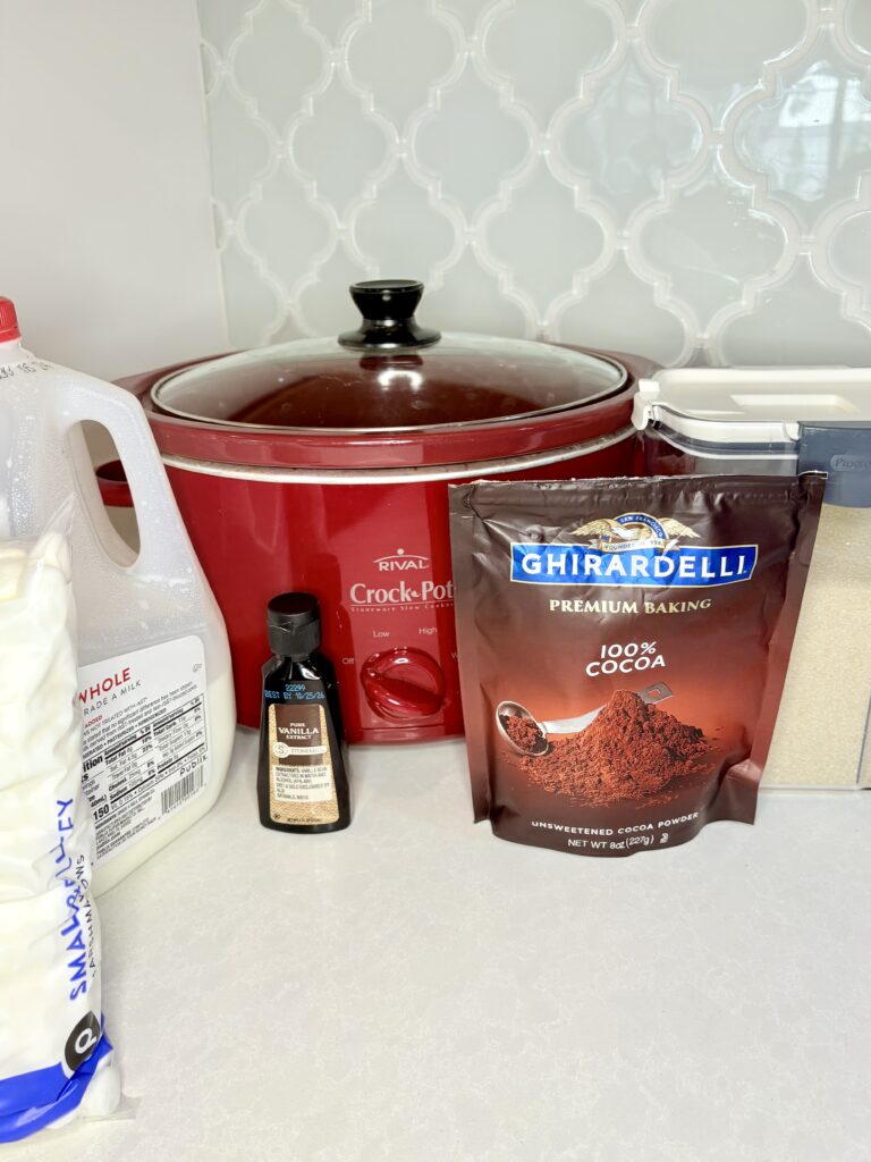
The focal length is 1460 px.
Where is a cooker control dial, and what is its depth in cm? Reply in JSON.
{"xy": [403, 683], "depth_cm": 79.7}
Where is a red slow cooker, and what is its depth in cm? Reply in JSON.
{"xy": [370, 485], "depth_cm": 75.5}
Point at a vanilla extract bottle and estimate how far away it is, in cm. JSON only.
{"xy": [301, 725], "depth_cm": 75.2}
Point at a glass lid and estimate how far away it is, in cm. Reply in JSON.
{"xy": [388, 377], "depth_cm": 82.0}
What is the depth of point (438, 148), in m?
0.977
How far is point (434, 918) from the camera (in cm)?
71.8
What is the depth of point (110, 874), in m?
0.729
